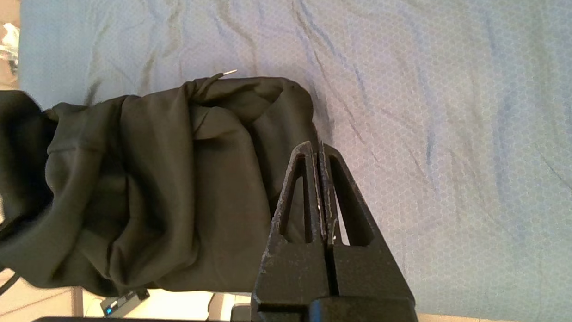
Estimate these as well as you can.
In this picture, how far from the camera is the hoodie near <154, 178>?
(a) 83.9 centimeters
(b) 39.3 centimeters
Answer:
b
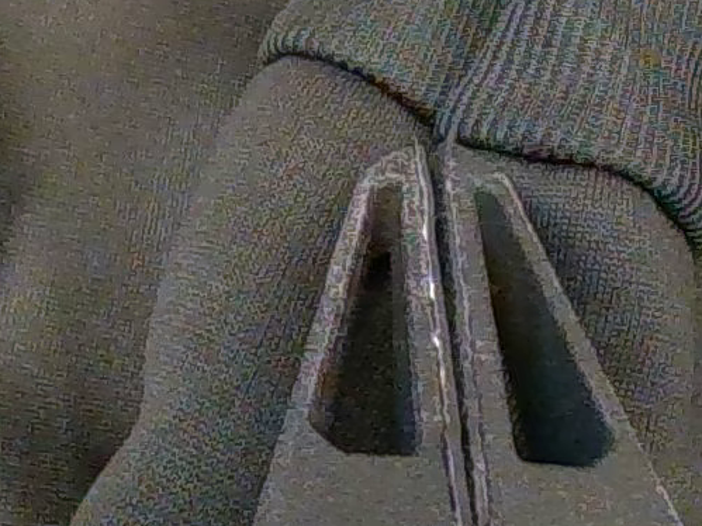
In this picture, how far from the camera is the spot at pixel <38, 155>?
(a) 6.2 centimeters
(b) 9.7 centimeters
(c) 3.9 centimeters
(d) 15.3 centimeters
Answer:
d
